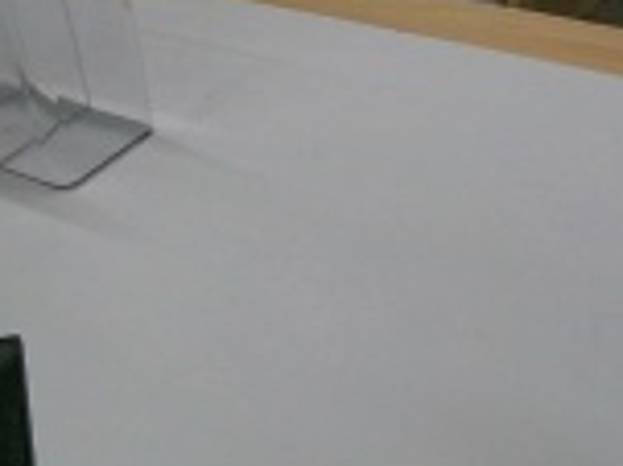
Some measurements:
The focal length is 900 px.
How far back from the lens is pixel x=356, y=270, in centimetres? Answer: About 31.6 centimeters.
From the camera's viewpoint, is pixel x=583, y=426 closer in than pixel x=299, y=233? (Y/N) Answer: Y.
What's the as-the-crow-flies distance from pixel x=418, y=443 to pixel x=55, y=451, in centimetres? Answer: About 10.5 centimeters.
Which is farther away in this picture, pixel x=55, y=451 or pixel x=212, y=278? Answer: Pixel x=212, y=278.
